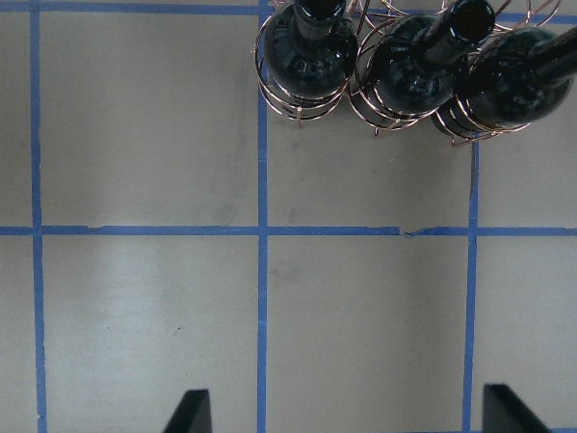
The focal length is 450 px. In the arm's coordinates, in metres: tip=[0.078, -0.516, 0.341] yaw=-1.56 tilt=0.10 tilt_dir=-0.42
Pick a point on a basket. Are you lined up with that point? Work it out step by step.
Basket: at (266, 87)
Where the gripper would land: (310, 282)
Offset right in the picture: about -0.042 m
Offset up in the picture: about 0.194 m
Picture right, in the arm's axes = (cos(yaw), sin(yaw)) = (cos(-1.56), sin(-1.56)) = (0.011, -1.000)
Picture up, in the arm's axes = (-sin(yaw), cos(yaw)) = (1.000, 0.011)
Move = offset right * picture right + offset up * picture up = -0.042 * (0.011, -1.000) + 0.194 * (1.000, 0.011) = (0.194, 0.044) m
Goal = tip + move = (0.078, -0.516) + (0.194, 0.044) = (0.272, -0.472) m
Length of the move = sqrt(0.194^2 + 0.044^2) = 0.199 m
Lined up (within 0.02 m)? 0.199 >= 0.02, so no
